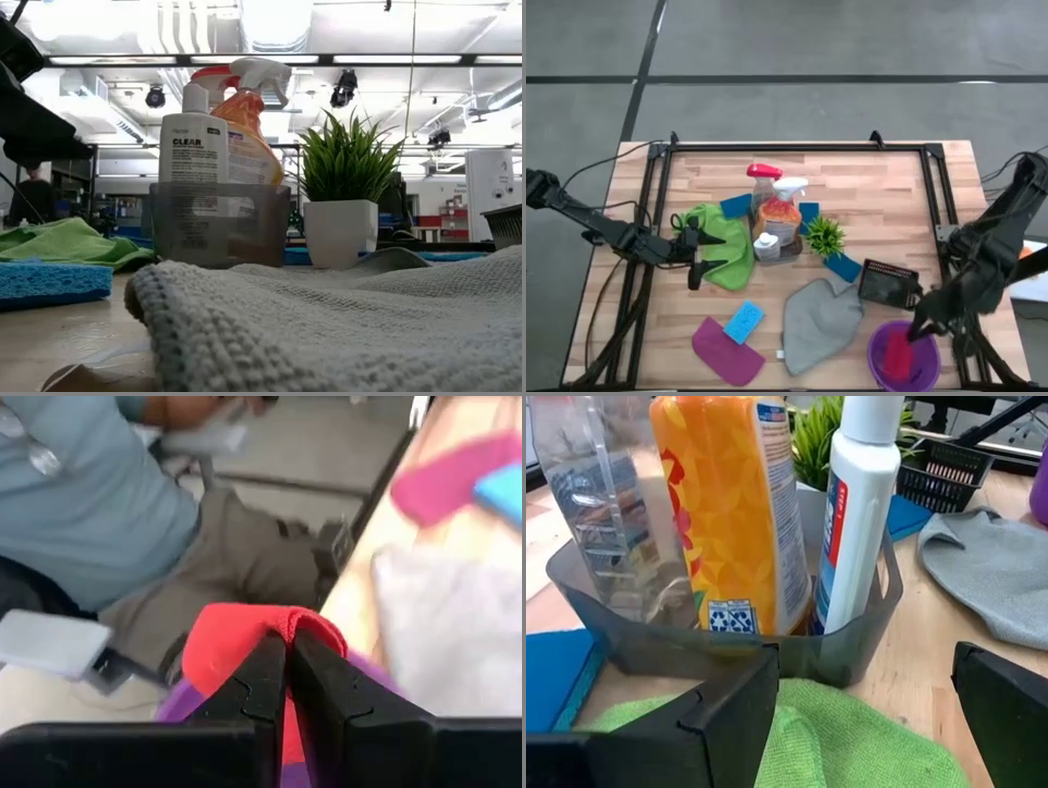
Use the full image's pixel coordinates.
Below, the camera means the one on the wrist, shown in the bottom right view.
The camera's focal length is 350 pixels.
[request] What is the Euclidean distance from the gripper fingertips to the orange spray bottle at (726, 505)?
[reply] 0.116 m
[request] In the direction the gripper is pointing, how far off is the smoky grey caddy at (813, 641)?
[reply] 0.082 m
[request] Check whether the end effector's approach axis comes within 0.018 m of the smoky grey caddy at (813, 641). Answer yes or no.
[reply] no
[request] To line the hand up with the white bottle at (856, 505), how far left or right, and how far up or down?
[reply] left 0.002 m; up 0.039 m
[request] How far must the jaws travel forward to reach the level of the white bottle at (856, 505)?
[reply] 0.068 m
